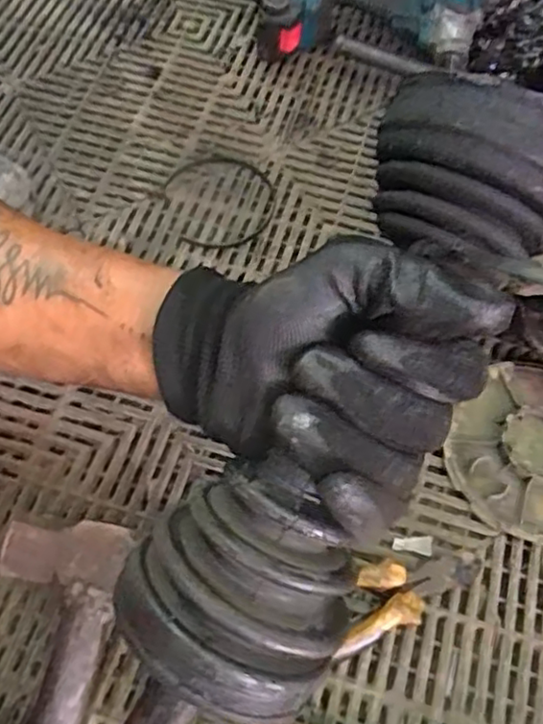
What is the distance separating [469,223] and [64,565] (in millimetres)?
347

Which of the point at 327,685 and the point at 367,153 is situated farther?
the point at 367,153

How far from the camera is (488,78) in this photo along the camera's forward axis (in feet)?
0.693

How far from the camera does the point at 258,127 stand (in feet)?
2.144

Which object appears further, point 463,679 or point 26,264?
point 463,679

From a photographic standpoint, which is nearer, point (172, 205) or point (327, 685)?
point (327, 685)

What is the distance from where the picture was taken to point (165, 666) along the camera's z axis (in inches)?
9.30

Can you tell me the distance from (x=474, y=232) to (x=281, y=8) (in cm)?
47.3

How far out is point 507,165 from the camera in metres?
0.211

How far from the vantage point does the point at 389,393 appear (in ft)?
0.765

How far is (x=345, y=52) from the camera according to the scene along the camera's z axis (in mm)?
657

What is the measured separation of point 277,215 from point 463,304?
415 mm

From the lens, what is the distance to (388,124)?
0.240m

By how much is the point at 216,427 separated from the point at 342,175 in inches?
16.36

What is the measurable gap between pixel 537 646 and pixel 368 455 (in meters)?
0.310

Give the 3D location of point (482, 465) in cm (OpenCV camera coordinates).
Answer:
(15.9, 7.6, 50.5)

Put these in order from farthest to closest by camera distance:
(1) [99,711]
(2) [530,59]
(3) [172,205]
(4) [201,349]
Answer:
1. (3) [172,205]
2. (1) [99,711]
3. (4) [201,349]
4. (2) [530,59]

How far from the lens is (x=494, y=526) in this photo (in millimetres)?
491

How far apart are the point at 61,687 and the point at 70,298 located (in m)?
0.264

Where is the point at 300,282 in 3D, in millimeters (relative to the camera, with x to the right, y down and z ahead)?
(11, -29, 241)

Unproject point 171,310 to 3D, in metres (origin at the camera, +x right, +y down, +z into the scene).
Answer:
(-0.041, -0.022, 0.277)

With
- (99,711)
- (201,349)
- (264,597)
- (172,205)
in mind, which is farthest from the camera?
(172,205)

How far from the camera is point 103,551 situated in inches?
17.57
